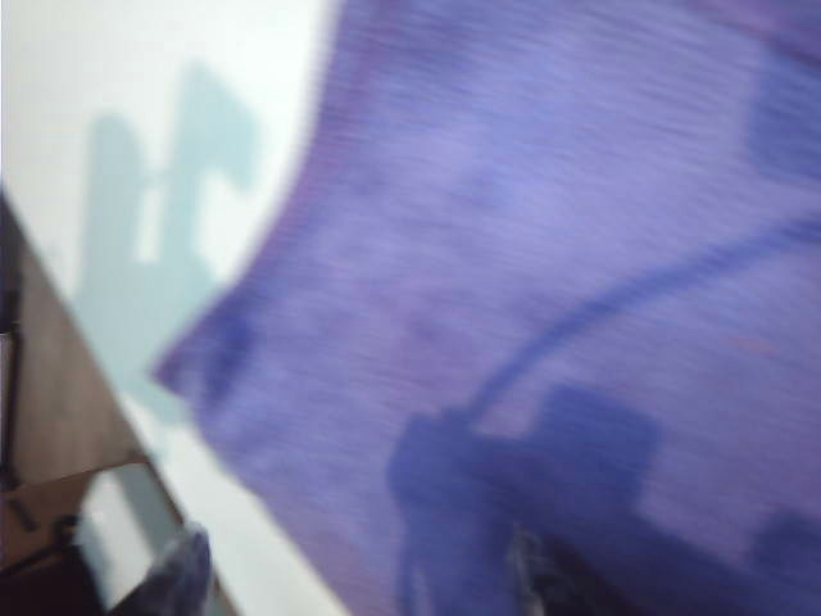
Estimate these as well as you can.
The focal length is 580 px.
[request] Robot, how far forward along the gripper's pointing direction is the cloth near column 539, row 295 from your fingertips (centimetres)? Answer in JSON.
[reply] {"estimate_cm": 3.9}
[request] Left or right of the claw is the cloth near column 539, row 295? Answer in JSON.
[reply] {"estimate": "right"}
